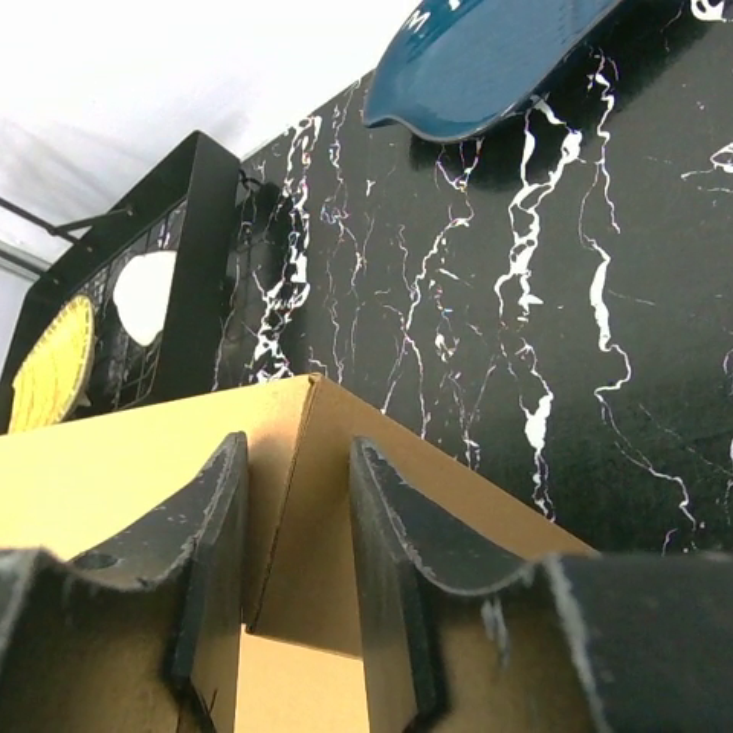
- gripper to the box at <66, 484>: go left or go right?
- left
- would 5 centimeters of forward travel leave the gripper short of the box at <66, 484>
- no
